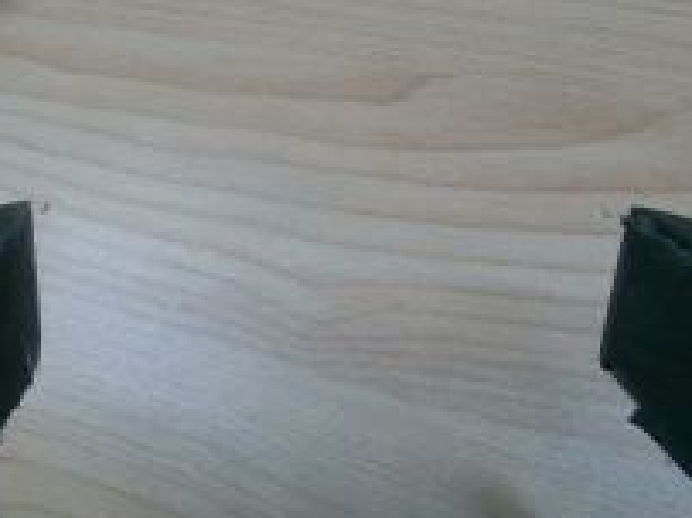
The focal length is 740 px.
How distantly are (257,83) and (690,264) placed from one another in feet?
0.41

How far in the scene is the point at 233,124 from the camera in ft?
0.58

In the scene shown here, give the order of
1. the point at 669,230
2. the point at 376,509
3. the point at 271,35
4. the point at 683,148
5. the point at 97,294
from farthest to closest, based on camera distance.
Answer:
the point at 271,35, the point at 683,148, the point at 97,294, the point at 376,509, the point at 669,230

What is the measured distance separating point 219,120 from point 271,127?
13 millimetres

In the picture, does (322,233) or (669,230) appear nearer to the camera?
(669,230)

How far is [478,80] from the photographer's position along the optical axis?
184 mm

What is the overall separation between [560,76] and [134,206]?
10.6 cm

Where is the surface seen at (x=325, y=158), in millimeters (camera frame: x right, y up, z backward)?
(-5, 23, -171)

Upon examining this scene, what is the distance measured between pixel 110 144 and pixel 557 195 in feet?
0.34

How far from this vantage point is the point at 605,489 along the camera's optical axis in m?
0.13

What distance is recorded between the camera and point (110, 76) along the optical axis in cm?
18.9

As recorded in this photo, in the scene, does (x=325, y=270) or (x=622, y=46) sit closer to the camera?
(x=325, y=270)

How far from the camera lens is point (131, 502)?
12.6 centimetres

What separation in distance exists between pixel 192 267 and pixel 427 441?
0.06 metres

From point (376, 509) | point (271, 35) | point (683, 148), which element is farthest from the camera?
point (271, 35)

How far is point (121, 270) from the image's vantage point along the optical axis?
0.15m

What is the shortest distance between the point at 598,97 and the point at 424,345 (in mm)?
79

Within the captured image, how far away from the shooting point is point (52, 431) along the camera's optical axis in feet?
0.44

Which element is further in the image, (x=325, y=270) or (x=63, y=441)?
(x=325, y=270)

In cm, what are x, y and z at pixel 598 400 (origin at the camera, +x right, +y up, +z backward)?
(4.3, -2.4, -13.7)

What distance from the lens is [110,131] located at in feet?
0.58

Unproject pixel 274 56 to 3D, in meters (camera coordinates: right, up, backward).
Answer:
(-0.019, 0.053, -0.192)

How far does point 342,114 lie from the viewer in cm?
17.9
